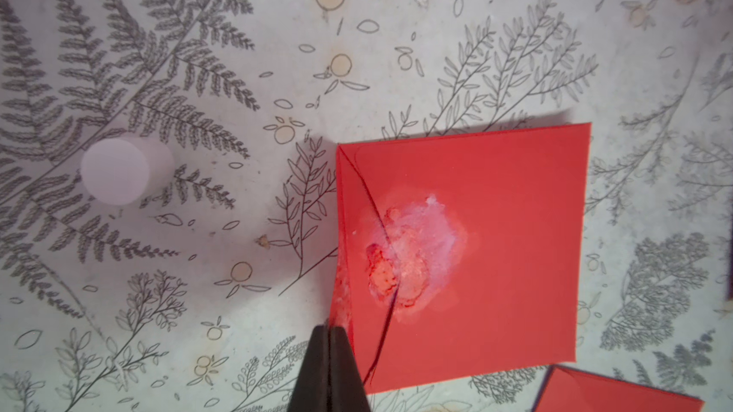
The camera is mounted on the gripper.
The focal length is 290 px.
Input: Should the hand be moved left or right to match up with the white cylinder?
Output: Left
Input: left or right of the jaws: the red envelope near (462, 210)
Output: Right
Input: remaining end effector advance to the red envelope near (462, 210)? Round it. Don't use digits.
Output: Four centimetres
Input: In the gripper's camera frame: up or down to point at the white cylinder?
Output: Up
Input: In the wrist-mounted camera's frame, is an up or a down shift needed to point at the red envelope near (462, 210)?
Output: Up
